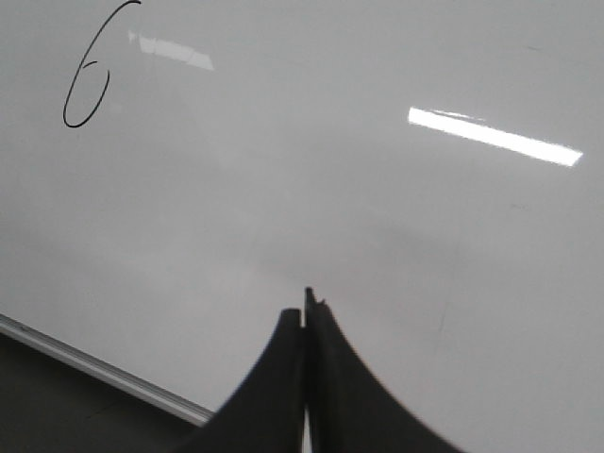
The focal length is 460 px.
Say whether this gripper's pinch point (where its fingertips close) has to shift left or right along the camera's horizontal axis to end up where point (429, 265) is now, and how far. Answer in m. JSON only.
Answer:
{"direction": "right", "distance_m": 0.090}

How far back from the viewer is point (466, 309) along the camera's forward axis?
12.87 inches

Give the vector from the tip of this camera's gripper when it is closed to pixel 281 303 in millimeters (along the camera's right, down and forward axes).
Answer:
(-17, 38, 254)

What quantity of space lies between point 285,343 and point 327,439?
0.031 meters

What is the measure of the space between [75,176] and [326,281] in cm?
24.4

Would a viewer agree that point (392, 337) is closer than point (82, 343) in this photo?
Yes

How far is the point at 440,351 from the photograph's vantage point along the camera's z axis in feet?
1.097

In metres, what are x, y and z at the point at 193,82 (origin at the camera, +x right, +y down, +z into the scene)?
(-0.085, -0.107, 0.376)

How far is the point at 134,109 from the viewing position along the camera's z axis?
15.55 inches

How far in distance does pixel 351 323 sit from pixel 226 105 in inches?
7.72

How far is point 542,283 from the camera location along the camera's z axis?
312 mm

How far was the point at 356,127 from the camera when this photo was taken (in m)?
0.340

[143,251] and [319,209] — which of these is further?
[143,251]

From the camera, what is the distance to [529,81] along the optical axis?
30.3 cm

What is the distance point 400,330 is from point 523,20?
0.224 meters

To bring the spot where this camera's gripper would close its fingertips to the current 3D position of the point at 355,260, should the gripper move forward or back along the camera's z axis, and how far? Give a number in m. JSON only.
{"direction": "forward", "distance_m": 0.232}

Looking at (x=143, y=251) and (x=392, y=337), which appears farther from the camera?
(x=143, y=251)

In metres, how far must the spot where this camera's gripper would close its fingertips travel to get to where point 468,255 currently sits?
0.237

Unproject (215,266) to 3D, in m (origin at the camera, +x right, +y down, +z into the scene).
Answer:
(-0.069, 0.042, 0.385)

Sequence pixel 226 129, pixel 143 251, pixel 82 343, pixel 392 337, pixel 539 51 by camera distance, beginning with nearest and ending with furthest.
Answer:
1. pixel 539 51
2. pixel 392 337
3. pixel 226 129
4. pixel 143 251
5. pixel 82 343

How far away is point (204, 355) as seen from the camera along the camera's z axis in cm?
39.8

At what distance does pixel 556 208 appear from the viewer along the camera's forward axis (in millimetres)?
306

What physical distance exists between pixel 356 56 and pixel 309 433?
29.1cm

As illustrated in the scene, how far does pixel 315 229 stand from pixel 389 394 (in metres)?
0.281

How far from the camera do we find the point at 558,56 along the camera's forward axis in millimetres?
296

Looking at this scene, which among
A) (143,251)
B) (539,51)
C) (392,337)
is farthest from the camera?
(143,251)

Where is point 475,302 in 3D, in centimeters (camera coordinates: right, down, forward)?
(12.2, 6.0, 32.5)
